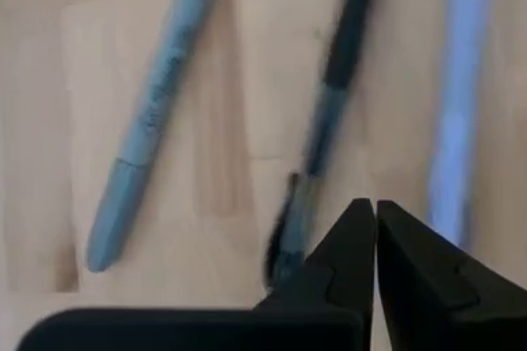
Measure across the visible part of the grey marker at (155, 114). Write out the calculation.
True size ≈ 1.2 cm
Edge pixels: (138, 108), (169, 119)
Size in the image = √((169 - 138)² + (119 - 108)²) = 33 px
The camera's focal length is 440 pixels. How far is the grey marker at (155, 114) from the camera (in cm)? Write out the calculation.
Distance from the camera = focal length × true size / size in the image = 440 × 1.2 / 33 = 16.0 cm
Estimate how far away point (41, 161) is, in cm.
21.1
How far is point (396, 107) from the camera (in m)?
0.152
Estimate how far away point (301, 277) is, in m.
0.066
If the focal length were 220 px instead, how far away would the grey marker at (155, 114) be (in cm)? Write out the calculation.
Distance from the camera = focal length × true size / size in the image = 220 × 1.2 / 33 = 8.0 cm
